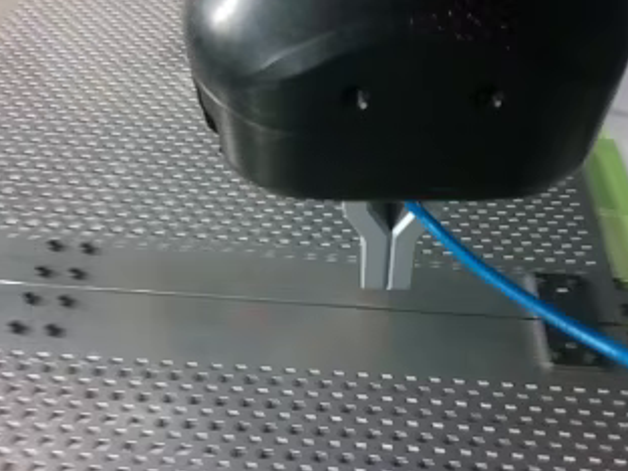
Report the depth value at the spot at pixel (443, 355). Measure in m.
Maybe 0.515 meters.
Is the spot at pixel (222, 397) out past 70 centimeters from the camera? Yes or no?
No.
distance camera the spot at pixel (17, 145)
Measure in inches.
The spot at pixel (17, 145) sits about 26.7 inches away.
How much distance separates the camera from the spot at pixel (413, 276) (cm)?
57.1 centimeters from the camera.
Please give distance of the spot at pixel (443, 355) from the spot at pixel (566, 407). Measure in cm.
I get 10.5 centimeters.
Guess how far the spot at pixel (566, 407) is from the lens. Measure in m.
0.486 meters.
